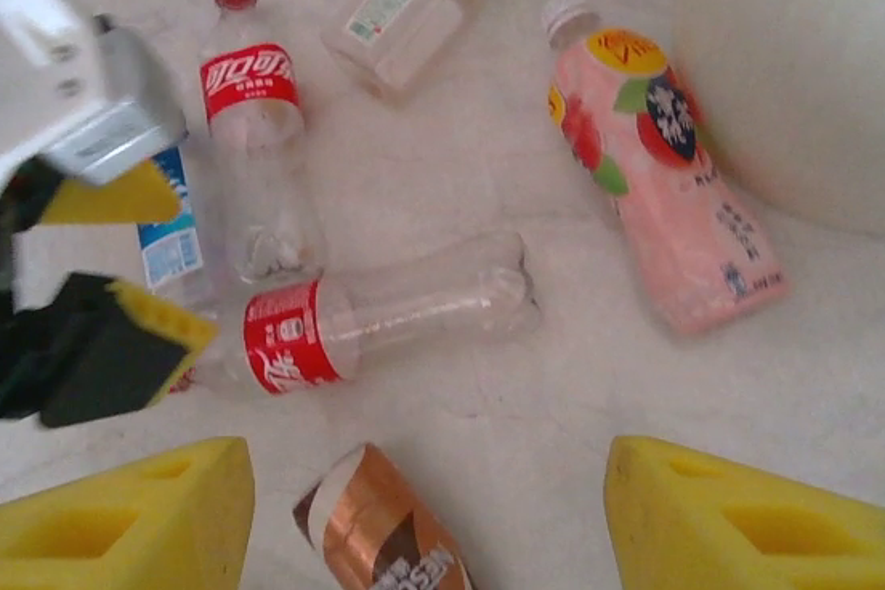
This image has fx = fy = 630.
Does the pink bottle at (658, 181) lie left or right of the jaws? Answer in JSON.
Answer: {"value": "right"}
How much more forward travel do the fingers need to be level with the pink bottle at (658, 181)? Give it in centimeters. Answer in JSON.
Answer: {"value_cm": 22.8}
